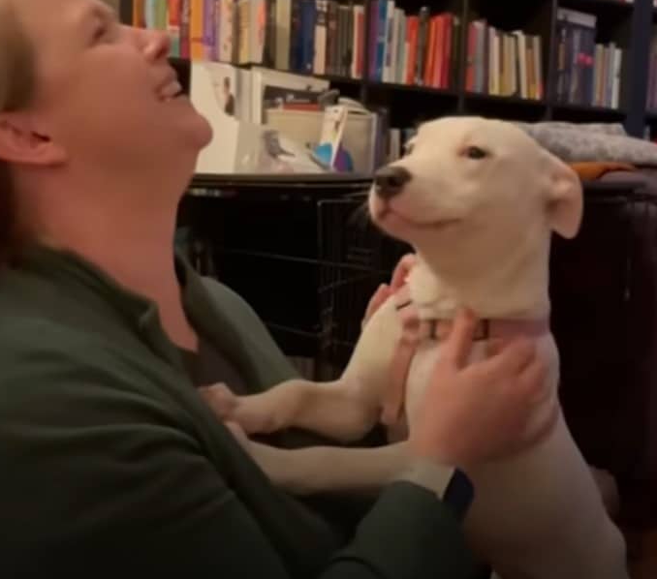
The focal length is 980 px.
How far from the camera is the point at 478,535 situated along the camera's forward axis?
1.20 m

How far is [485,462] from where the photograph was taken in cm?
112

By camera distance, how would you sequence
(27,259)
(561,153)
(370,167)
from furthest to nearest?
(370,167)
(561,153)
(27,259)

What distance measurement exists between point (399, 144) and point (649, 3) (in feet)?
4.73

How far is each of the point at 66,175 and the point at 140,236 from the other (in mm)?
97

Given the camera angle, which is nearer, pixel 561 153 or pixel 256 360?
pixel 256 360

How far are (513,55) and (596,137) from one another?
1.59 metres

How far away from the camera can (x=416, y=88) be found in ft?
11.5

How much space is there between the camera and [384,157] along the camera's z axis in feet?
10.9

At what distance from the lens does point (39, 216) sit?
932mm

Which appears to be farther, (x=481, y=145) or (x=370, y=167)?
(x=370, y=167)

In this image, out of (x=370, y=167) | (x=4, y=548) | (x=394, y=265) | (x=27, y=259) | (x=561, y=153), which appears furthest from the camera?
(x=370, y=167)

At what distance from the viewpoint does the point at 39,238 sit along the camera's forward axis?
2.96ft

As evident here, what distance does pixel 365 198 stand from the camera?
1596 millimetres

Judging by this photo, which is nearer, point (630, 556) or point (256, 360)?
point (256, 360)

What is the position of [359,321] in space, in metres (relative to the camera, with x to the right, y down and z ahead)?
(0.05, 0.06, 1.71)

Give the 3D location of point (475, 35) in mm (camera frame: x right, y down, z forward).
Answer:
(550, -954, 3668)

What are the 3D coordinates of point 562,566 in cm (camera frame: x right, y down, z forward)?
(29, 34, 121)

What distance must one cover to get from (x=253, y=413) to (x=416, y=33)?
2637 mm

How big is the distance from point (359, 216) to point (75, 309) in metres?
0.81

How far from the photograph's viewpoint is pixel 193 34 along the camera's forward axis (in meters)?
2.96

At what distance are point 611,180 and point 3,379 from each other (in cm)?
128

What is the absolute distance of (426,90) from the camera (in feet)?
11.6
